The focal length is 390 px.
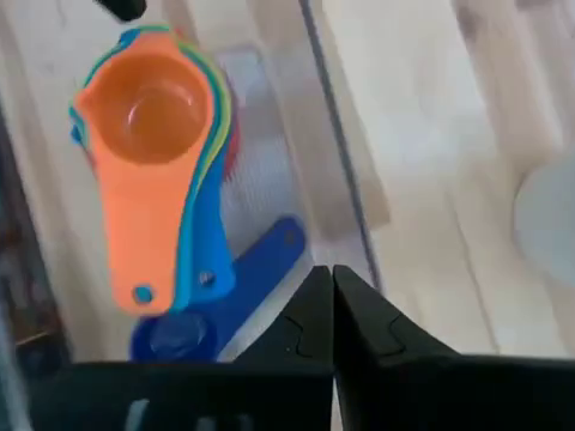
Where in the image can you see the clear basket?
[320, 157]

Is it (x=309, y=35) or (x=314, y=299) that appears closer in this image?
(x=314, y=299)

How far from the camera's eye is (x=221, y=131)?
193 mm

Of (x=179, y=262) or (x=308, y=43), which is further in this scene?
(x=308, y=43)

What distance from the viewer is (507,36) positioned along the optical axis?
10.55 inches

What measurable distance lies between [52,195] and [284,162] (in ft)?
0.52

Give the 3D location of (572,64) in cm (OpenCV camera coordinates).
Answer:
(19.7, -10.5, 26.7)

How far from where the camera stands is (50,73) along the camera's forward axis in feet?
0.87

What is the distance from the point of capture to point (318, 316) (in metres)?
0.07

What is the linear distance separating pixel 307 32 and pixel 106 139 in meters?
0.16

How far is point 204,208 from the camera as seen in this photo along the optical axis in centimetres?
19.1

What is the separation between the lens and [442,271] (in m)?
0.26

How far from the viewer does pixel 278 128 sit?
264 mm

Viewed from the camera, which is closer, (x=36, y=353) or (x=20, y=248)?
(x=36, y=353)

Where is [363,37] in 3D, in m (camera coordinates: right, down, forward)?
(0.052, -0.122, 0.268)

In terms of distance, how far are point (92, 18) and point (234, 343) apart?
0.793ft

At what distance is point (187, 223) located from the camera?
18.5 cm

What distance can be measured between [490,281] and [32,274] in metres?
0.30
